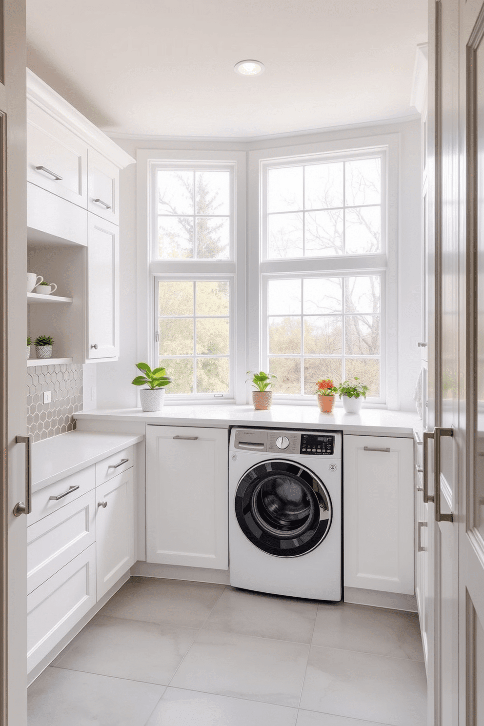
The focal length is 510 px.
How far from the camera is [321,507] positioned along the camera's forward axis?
2.57m

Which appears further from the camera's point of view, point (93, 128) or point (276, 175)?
point (276, 175)

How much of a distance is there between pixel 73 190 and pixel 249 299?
1.34 metres

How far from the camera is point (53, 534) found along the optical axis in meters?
2.02

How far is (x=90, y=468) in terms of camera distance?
91.8 inches

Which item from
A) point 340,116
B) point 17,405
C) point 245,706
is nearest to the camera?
point 17,405

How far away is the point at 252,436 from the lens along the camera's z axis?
2709 millimetres

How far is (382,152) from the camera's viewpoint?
10.5ft

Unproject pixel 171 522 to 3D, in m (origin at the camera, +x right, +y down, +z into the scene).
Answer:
(-0.40, 0.90, 2.84)

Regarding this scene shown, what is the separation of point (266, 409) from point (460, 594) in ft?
7.38

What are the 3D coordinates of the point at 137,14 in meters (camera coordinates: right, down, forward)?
(-0.43, -1.44, 2.09)

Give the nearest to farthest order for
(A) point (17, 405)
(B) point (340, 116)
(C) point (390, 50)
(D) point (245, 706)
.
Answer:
1. (A) point (17, 405)
2. (D) point (245, 706)
3. (C) point (390, 50)
4. (B) point (340, 116)

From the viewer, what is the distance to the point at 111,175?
2.95 metres

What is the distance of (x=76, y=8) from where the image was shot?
2.04 metres

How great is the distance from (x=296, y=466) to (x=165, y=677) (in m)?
1.10

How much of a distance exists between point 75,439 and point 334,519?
143 centimetres

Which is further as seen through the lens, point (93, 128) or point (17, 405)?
point (93, 128)

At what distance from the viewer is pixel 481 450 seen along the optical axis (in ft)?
2.39

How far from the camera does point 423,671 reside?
209 cm

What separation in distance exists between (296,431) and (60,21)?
2.15 meters

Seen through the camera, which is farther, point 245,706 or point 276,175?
point 276,175

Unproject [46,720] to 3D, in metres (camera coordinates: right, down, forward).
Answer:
(-0.69, 1.27, 1.80)

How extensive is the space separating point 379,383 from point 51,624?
88.2 inches
